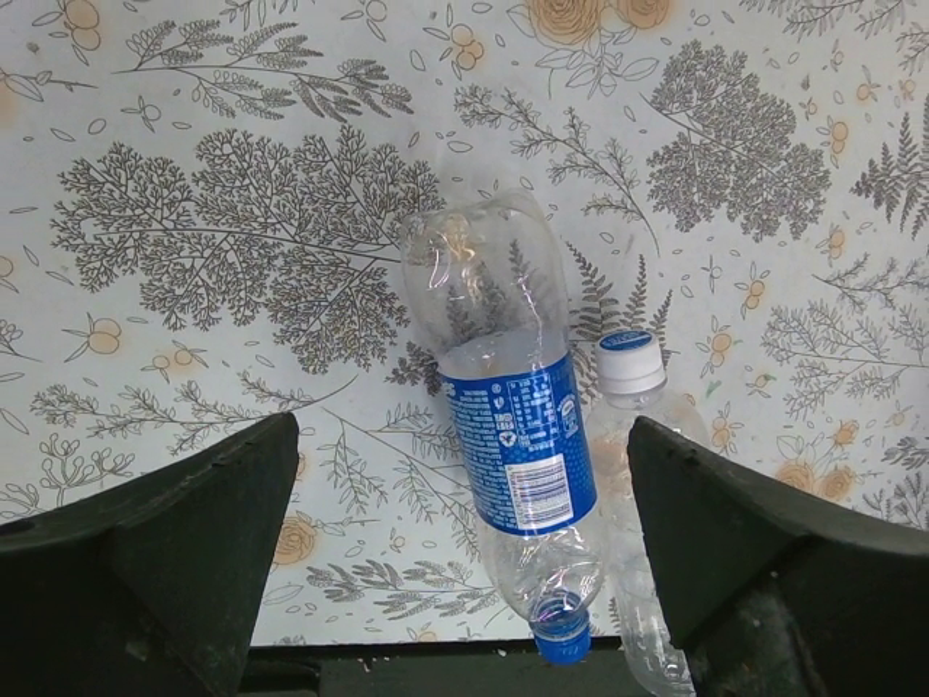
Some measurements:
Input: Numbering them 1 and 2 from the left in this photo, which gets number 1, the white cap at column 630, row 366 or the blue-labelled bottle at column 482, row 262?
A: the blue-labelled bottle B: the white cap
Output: A
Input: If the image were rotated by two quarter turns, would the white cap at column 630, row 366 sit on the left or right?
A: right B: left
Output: B
